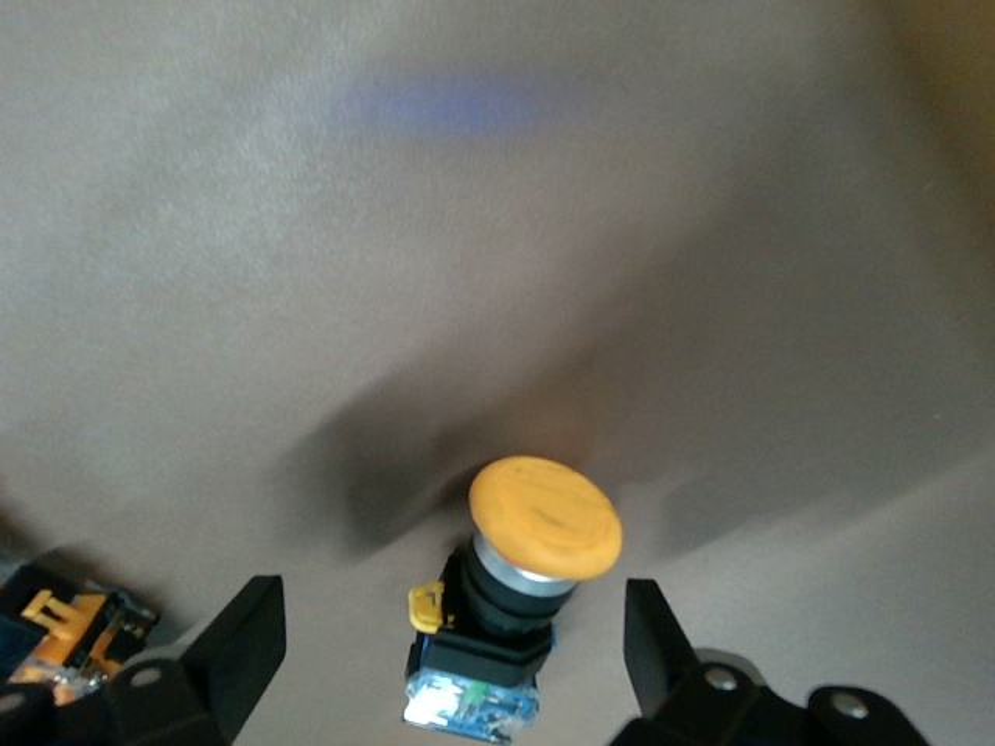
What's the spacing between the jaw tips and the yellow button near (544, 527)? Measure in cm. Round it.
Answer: about 4 cm
